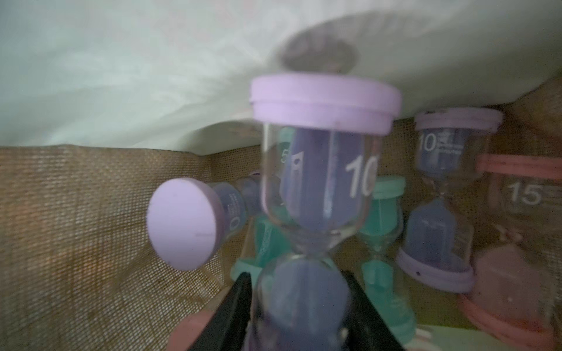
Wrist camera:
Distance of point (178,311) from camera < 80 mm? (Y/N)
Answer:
N.
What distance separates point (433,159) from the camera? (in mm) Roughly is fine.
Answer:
I'd say 123 mm.
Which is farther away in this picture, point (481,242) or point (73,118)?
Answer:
Point (481,242) is more distant.
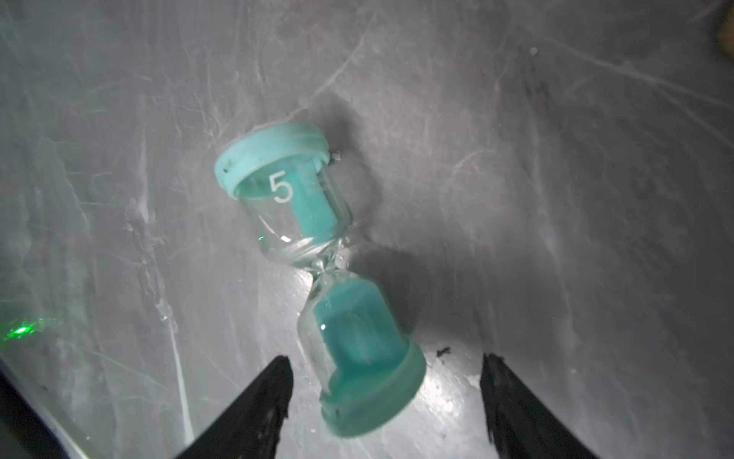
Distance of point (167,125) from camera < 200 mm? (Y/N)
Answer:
Y.
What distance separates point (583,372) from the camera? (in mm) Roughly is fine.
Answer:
I'd say 113 mm.
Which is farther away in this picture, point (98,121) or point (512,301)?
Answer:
Point (98,121) is more distant.
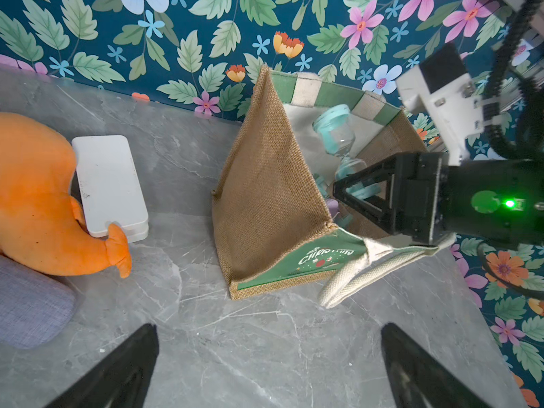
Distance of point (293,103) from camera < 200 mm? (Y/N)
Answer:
N.
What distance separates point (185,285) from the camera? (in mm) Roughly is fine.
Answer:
I'd say 332 mm.
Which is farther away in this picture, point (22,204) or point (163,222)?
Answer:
Point (163,222) is more distant.
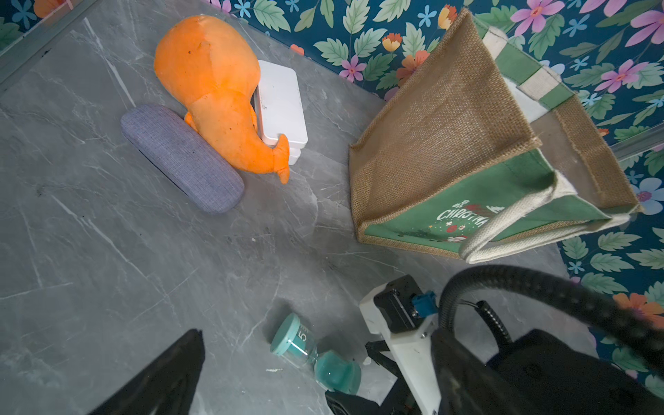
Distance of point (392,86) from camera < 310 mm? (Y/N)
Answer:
N.
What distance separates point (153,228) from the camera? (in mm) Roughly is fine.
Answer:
I'd say 265 mm.
